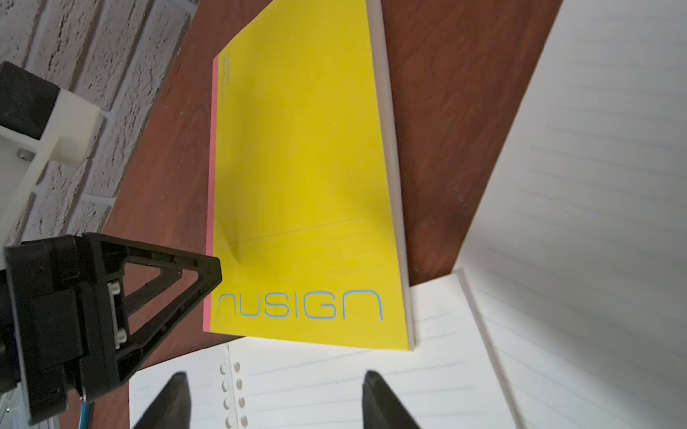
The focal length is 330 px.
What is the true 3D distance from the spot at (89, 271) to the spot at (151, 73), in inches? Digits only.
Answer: 13.3
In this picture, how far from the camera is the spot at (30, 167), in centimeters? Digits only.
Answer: 14.5
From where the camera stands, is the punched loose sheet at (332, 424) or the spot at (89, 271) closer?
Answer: spot at (89, 271)
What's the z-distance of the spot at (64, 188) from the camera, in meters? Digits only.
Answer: 0.374
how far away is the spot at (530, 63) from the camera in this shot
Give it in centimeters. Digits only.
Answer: 14.6
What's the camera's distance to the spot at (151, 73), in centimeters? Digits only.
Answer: 38.7
